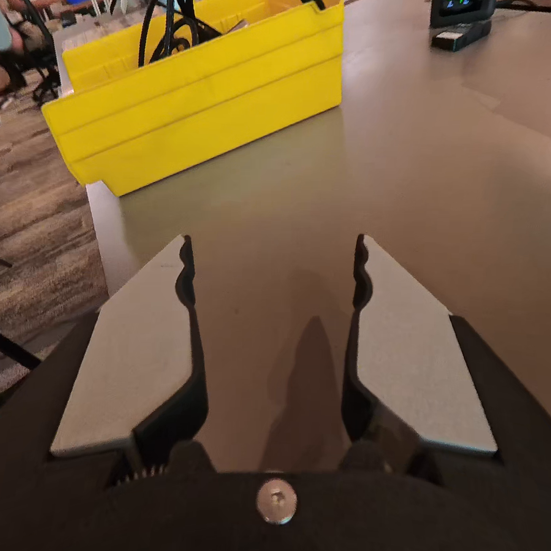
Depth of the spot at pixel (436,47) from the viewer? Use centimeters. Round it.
41 centimeters
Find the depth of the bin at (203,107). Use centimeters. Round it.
32 centimeters
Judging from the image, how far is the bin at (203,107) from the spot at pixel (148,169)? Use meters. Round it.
0.08 meters
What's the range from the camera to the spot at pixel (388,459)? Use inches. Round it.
3 inches
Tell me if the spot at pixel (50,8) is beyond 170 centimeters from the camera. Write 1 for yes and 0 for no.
1
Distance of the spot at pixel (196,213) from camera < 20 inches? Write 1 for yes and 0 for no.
1
